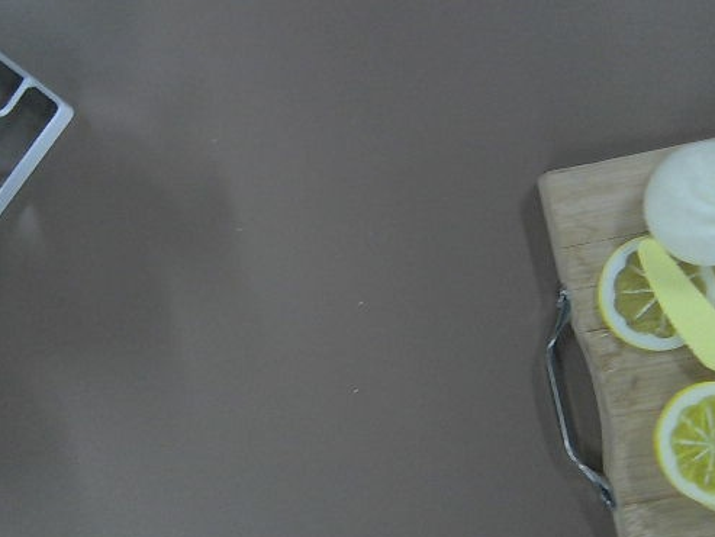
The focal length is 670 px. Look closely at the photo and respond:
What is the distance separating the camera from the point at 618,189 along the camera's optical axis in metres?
0.351

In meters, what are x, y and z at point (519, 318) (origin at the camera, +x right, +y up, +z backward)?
(0.087, -0.027, -0.367)

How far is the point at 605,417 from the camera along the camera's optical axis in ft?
1.150

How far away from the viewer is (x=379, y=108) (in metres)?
0.375

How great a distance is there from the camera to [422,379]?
14.45 inches

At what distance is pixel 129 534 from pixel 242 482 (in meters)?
0.071

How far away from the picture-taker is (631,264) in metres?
0.346

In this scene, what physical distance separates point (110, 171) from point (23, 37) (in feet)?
0.313

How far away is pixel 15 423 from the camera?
14.72 inches

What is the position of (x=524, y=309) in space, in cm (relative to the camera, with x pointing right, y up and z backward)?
(8.9, -2.2, -36.7)

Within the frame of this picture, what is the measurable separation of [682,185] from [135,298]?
0.286m

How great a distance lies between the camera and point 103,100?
0.381m

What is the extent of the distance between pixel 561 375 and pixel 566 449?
0.127 feet

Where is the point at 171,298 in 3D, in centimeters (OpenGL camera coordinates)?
(-10.4, -1.7, -37.4)

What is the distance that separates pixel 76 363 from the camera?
374 millimetres

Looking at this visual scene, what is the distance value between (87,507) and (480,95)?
316 mm

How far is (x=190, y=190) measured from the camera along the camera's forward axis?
1.236 feet

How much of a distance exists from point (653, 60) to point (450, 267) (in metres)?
0.155
